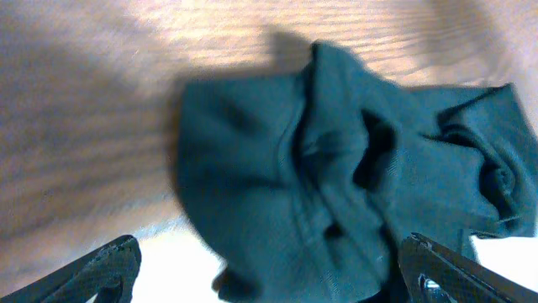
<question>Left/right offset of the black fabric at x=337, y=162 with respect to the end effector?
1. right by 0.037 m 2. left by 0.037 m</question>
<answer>1</answer>
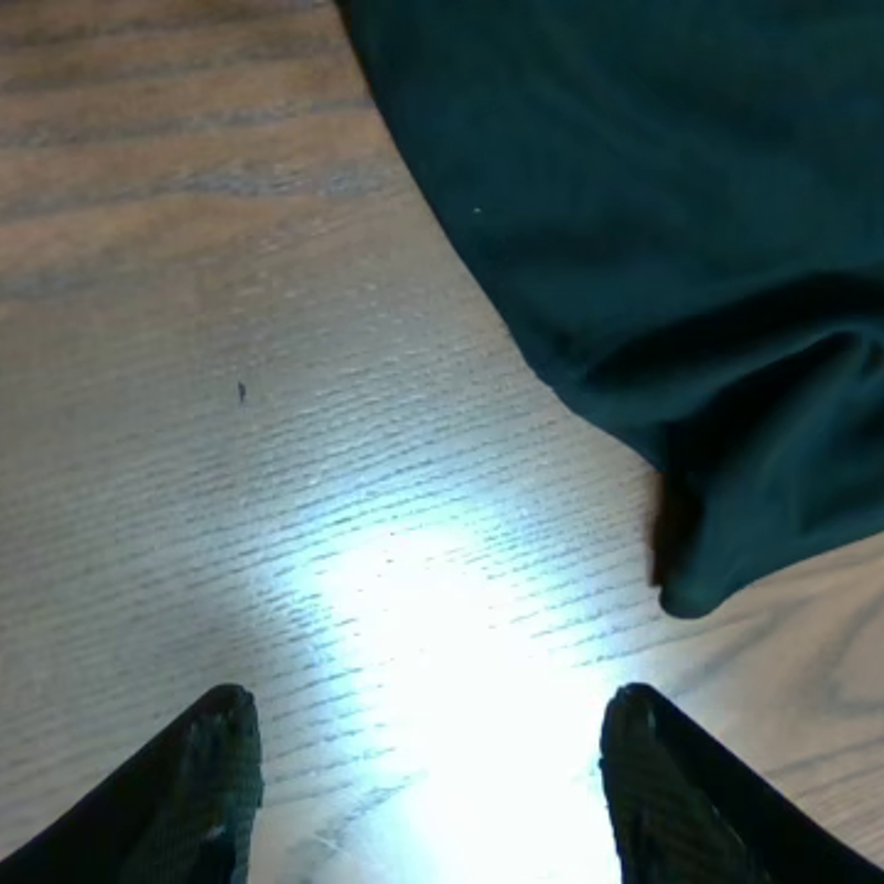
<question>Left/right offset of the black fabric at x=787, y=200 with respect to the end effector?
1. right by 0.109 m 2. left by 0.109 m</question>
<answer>1</answer>
